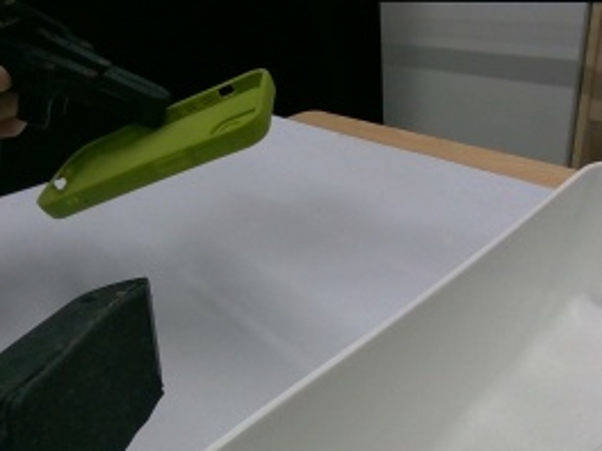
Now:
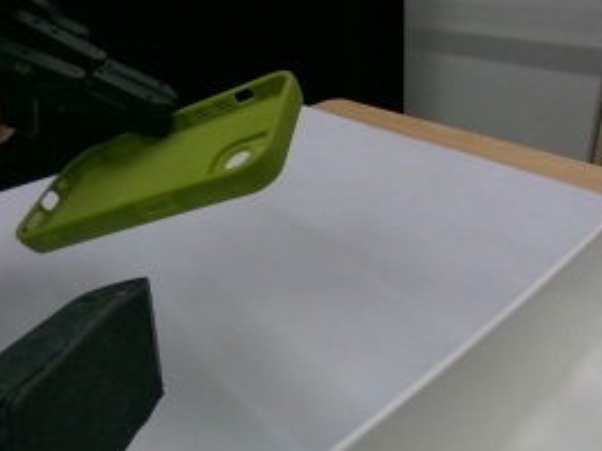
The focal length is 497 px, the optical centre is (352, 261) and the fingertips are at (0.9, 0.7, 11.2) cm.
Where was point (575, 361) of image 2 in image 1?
[527, 341]
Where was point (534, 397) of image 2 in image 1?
[484, 374]
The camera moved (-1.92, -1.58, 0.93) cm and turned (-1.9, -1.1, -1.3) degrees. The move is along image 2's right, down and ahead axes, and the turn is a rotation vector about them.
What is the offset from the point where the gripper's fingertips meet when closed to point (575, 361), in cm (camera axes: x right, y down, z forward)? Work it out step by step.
Same point in image 1: (527, 341)
Lens distortion: small
With the camera's turn undone = (527, 341) rotated by (1.9, 1.1, 1.3) degrees = (535, 329)
Disparity in x = 535 - 575 = -40 px
Pixels from centre = 535 - 352 = 183 px
Depth = (focal length · move right - pixels from centre · move ahead) / disparity = (497 · (-1.92) - 183 · 0.93) / (-40) = (-954.24 - 170.19) / (-40) = -1124.43 / (-40) = 28.1 cm
Right of the camera ≈ 12.7 cm
Down from the camera ≈ 5.7 cm
Offset = (right, down, depth) - fingertips = (12.7, 5.7, 28.1) - (0.9, 0.7, 11.2) = (11.8, 5.0, 16.9) cm
Would closing now pinch that exact spot? no
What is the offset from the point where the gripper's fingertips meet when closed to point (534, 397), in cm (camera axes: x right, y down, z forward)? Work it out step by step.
Same point in image 1: (484, 374)
Lens distortion: small
With the camera's turn undone = (484, 374) rotated by (1.9, 1.1, 1.3) degrees = (491, 360)
Disparity in x = 491 - 534 = -43 px
Pixels from centre = 491 - 352 = 139 px
Depth = (focal length · move right - pixels from centre · move ahead) / disparity = (497 · (-1.92) - 139 · 0.93) / (-43) = (-954.24 - 129.27) / (-43) = -1083.51 / (-43) = 25.2 cm
Right of the camera = (x - centre x) · depth / focal length = (534 - 352) · 25.2 / 497 = 9.2 cm
Down from the camera = (y - centre y) · depth / focal length = (397 - 261) · 25.2 / 497 = 6.9 cm
Offset = (right, down, depth) - fingertips = (9.2, 6.9, 25.2) - (0.9, 0.7, 11.2) = (8.3, 6.2, 14.0) cm
Would closing now pinch that exact spot? no
